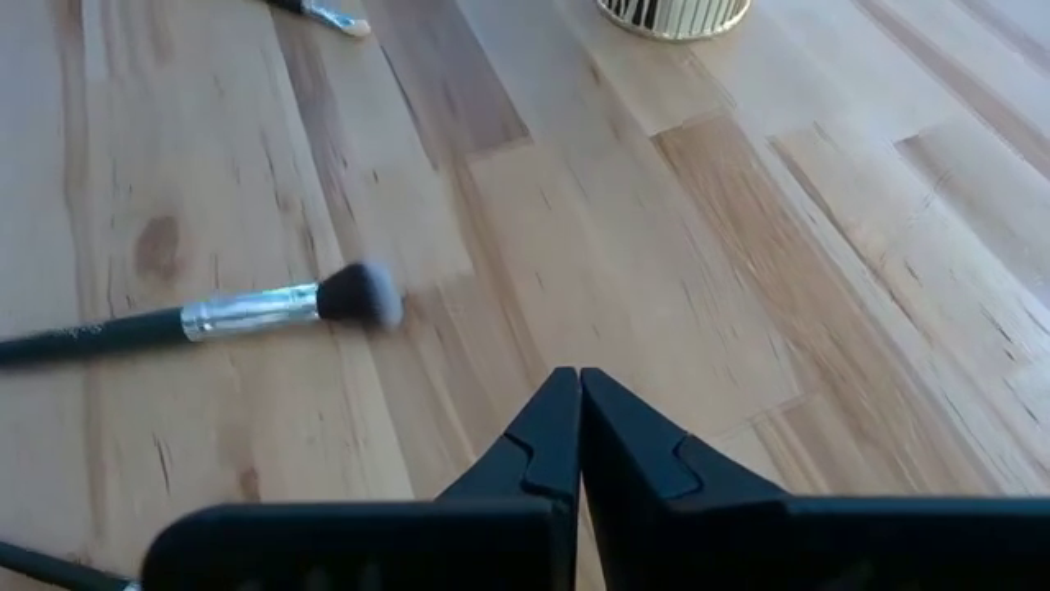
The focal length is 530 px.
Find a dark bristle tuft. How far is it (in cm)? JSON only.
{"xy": [358, 296], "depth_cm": 17.8}
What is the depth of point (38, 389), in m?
0.17
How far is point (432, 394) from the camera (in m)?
0.17
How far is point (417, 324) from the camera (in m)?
0.18
